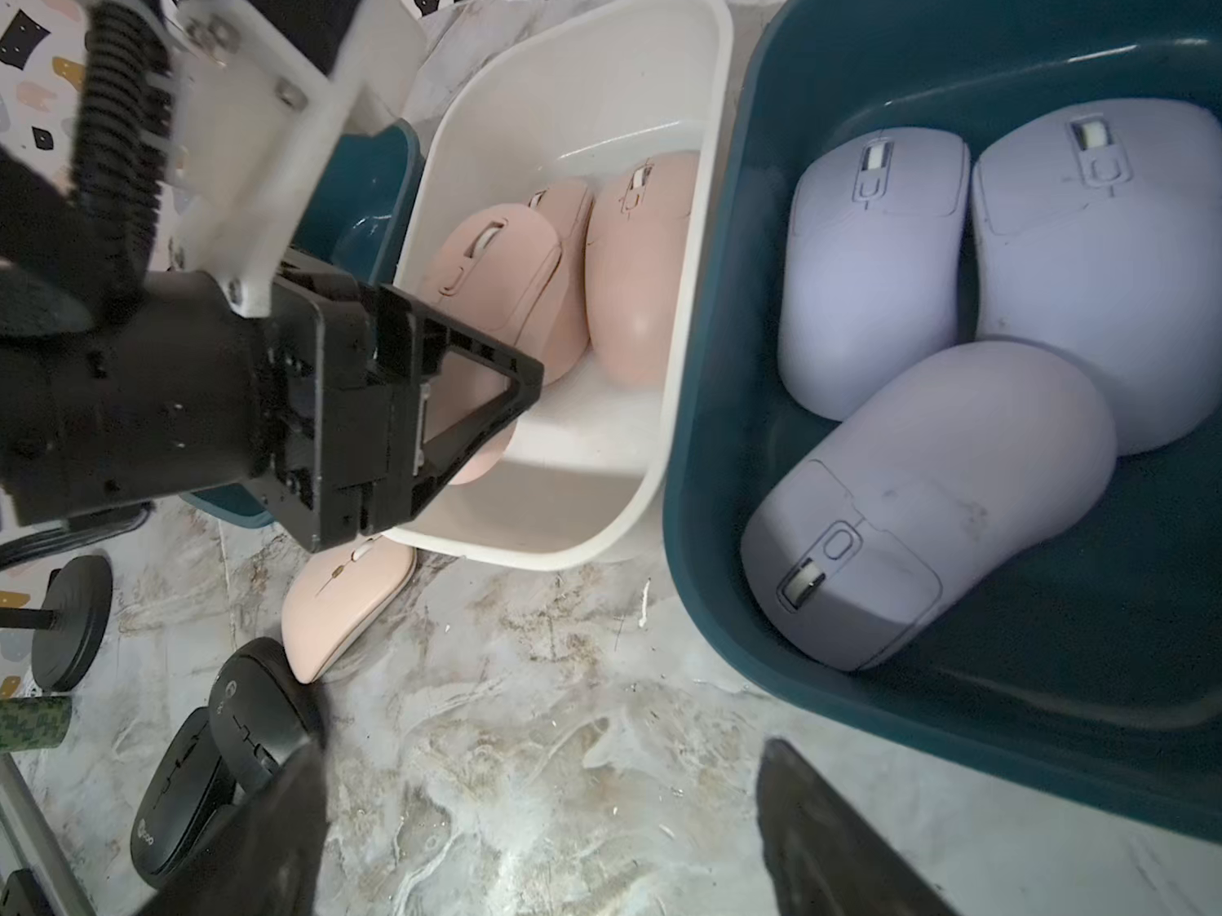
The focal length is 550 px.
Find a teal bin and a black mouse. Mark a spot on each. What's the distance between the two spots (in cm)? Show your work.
Teal bin: pixel (1128, 675), depth: about 15.5 cm
Black mouse: pixel (263, 710), depth: about 31.3 cm
Gap in the image plane: about 33.4 cm
Depth gap = 31.3 - 15.5 = 15.8 cm
Straight-line distance = sqrt(gap in the image plane^2 + depth gap^2) = sqrt(33.4^2 + 15.8^2) = 36.9 cm
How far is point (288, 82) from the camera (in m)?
0.13
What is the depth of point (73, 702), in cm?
48.3
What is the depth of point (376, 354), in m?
0.14
